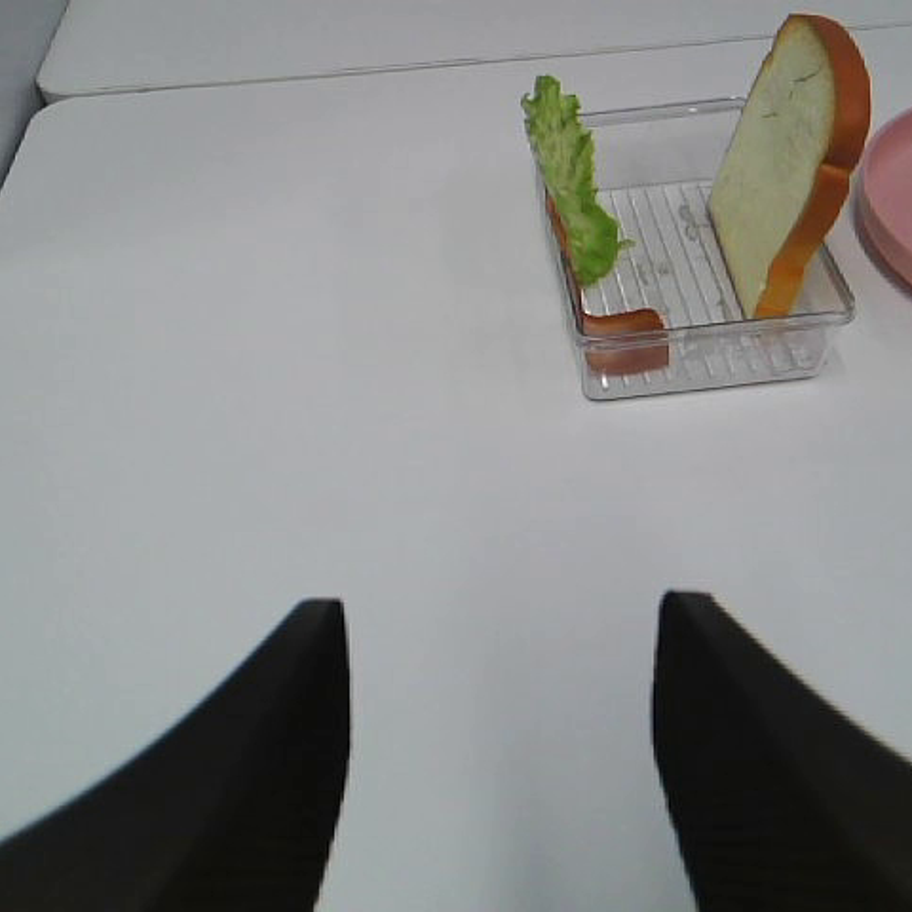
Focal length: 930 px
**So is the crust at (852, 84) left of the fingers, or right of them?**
Going by the photo, right.

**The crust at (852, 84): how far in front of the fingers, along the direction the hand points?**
Roughly 337 mm ahead of the tips.

